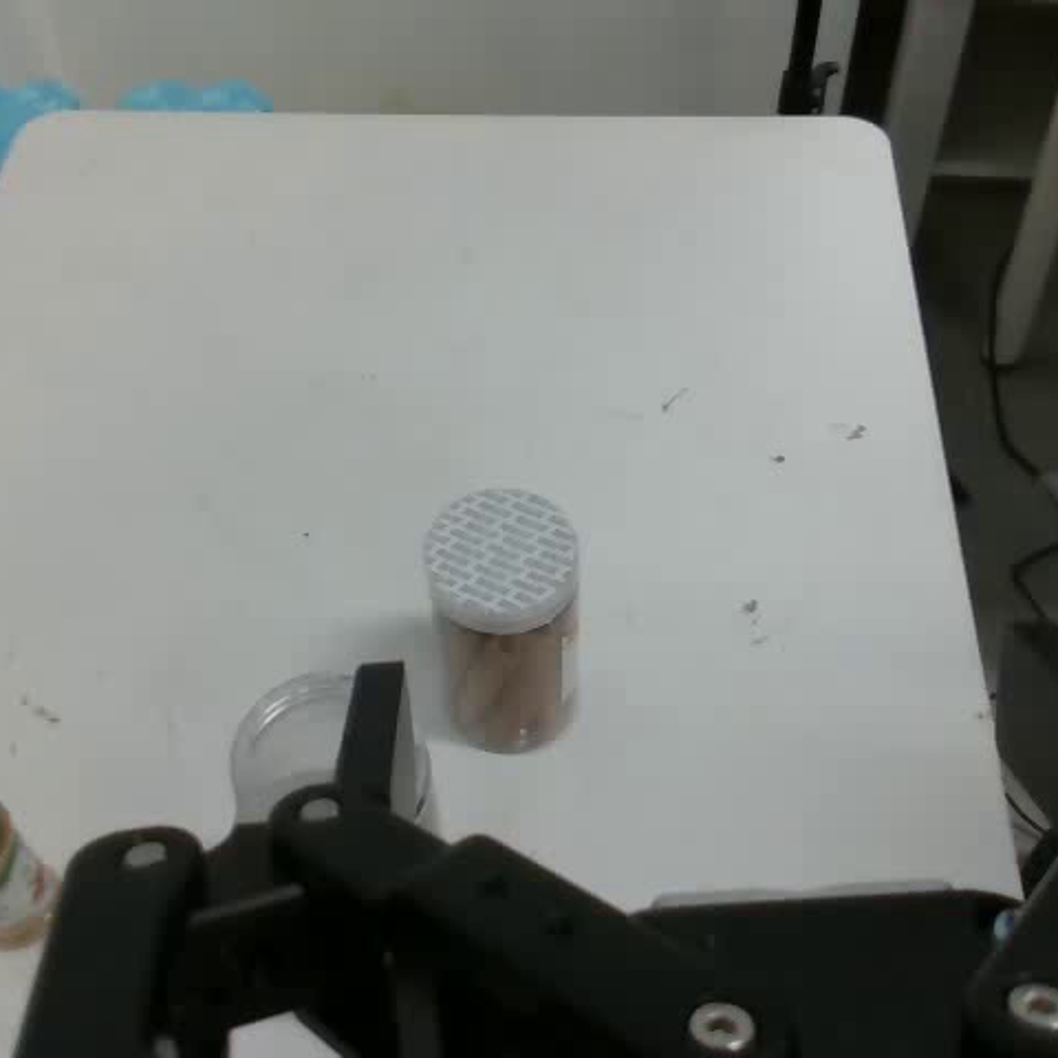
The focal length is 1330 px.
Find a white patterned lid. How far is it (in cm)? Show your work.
Position in the image: (501, 549)
Opposite edges: (426, 562), (578, 562)
Apparent span = 578 − 426 = 152 px
Real span ≈ 6.2 cm
Distance from the camera = focal length × real span ÷ apparent span = 1330 × 6.2 ÷ 152 = 54.2 cm
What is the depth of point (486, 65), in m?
1.044
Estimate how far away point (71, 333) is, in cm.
80.2
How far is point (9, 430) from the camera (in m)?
0.755
